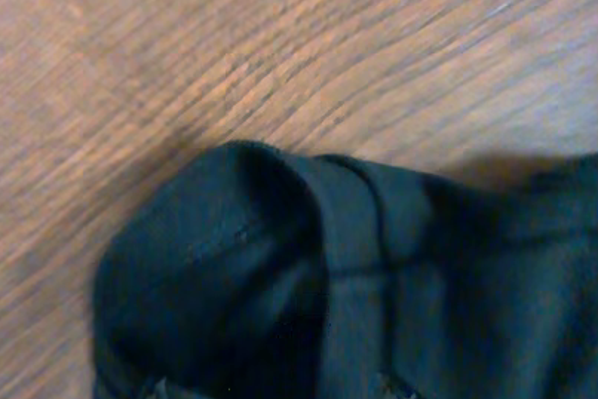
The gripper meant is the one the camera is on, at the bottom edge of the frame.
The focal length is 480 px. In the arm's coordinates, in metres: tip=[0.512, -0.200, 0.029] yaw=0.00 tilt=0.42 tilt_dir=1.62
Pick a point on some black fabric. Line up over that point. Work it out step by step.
Black fabric: at (304, 275)
Spot straight below the gripper: (272, 360)
Offset right in the picture: about 0.008 m
Offset up in the picture: about 0.021 m
Picture right, in the arm's axes = (cos(yaw), sin(yaw)) = (cos(0.00), sin(0.00)) = (1.000, 0.000)
Picture up, in the arm's axes = (-sin(yaw), cos(yaw)) = (0.000, 1.000)
Move = offset right * picture right + offset up * picture up = 0.008 * (1.000, 0.000) + 0.021 * (0.000, 1.000) = (0.008, 0.021) m
New position = tip + move = (0.512, -0.200) + (0.008, 0.021) = (0.520, -0.179) m
Length of the move = sqrt(0.008^2 + 0.021^2) = 0.022 m
Lined up before moving (within 0.02 m)? 0.022 >= 0.02, so no
